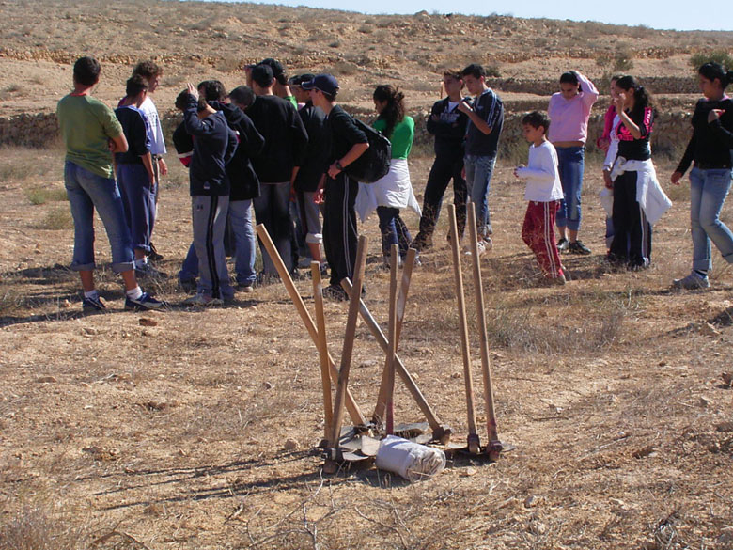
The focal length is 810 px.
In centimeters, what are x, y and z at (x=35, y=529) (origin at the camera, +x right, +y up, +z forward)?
(-109, -84, 267)

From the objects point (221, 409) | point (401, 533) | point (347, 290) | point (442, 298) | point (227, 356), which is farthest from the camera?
point (442, 298)

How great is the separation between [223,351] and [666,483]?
2.89 meters

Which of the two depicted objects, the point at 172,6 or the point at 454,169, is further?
the point at 172,6

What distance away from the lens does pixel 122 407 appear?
409cm

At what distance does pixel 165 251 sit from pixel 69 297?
1.88m

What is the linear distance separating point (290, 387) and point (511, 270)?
3.23m

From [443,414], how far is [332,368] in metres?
0.75

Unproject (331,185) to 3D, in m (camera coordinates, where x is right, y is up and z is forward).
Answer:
(-0.26, 0.65, 5.96)

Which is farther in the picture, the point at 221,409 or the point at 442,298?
the point at 442,298

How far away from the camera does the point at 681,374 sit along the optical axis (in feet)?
14.1

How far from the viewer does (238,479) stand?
3283 mm

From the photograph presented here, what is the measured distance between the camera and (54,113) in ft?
63.1

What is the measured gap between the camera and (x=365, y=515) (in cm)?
291

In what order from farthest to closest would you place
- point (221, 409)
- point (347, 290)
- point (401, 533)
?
point (221, 409)
point (347, 290)
point (401, 533)

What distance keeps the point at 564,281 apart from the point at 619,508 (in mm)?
3790

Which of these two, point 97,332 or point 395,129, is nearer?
point 97,332

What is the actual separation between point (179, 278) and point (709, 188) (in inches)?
163

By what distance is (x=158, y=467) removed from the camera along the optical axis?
11.2 feet

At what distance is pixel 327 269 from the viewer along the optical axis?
24.1 feet

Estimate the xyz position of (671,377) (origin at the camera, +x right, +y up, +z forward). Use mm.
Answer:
(1604, -539, 4273)

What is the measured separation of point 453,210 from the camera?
3225 millimetres

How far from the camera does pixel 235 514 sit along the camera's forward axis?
9.76 feet
